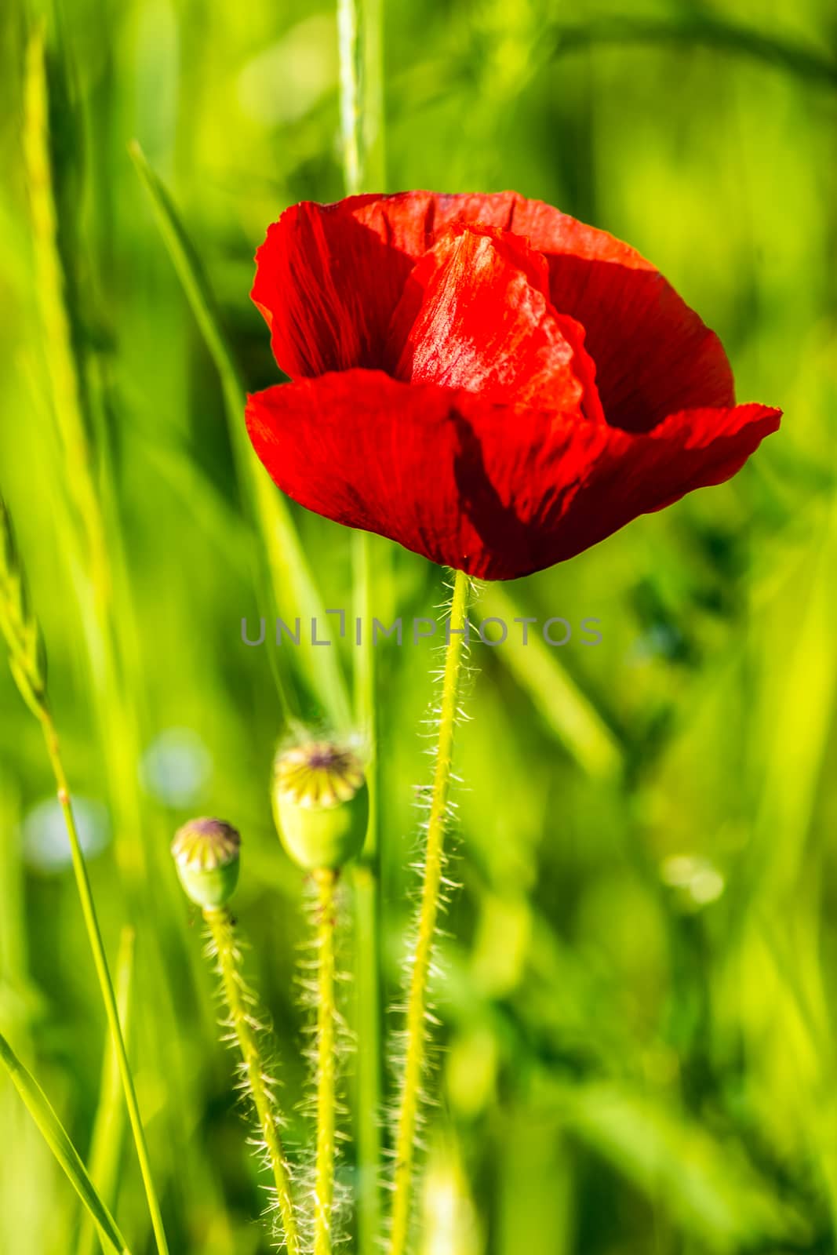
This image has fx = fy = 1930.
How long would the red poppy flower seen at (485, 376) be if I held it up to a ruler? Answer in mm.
It's 61mm long.
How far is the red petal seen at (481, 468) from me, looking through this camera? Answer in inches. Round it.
The camera is 8in from the red petal seen at (481, 468).
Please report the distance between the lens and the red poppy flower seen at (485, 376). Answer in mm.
230mm from the camera.
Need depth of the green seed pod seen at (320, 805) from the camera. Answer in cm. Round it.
It's about 21cm away.
